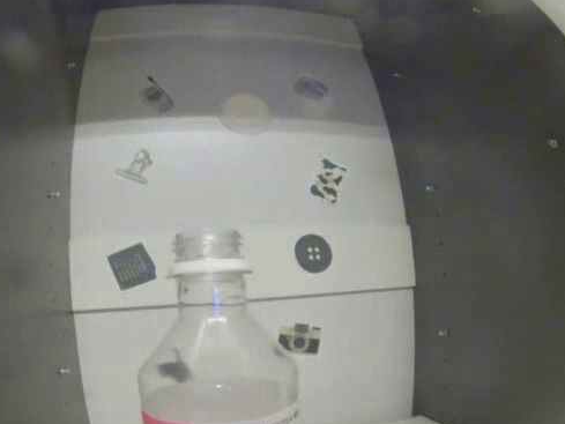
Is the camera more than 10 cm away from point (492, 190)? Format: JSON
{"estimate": true}
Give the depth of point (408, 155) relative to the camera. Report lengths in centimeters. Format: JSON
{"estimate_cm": 40.8}
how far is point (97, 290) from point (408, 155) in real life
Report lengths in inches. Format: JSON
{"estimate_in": 14.4}
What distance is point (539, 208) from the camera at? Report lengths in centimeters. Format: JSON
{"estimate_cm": 23.2}
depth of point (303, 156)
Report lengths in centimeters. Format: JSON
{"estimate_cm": 40.2}
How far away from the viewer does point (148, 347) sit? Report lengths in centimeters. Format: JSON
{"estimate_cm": 29.6}
